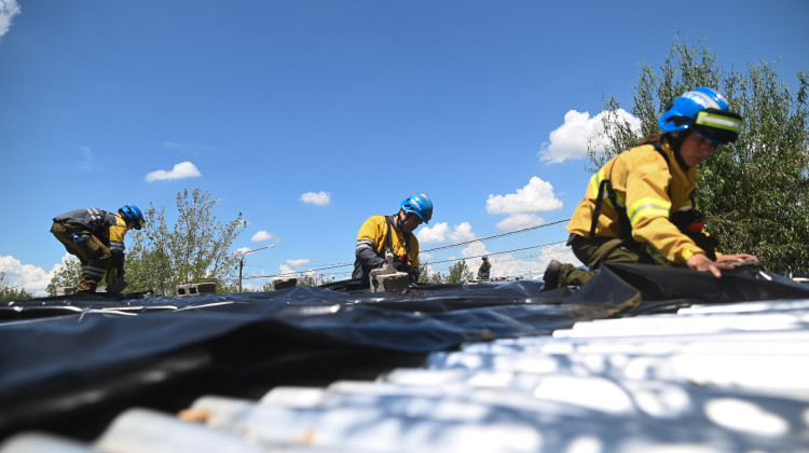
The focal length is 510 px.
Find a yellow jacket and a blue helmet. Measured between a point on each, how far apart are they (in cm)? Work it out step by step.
Yellow jacket: pixel (642, 201), depth ~ 184.9 cm
Blue helmet: pixel (702, 115), depth ~ 188.4 cm
Offset in the image plane ~ 39.7 cm
Depth offset = 188.4 - 184.9 = 3.5 cm
Total distance = sqrt(offset in the image plane**2 + depth offset**2) = sqrt(39.7**2 + 3.5**2) = 39.9 cm
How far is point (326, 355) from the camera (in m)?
0.965
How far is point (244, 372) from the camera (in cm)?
89.1
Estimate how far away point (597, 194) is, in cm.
216.6
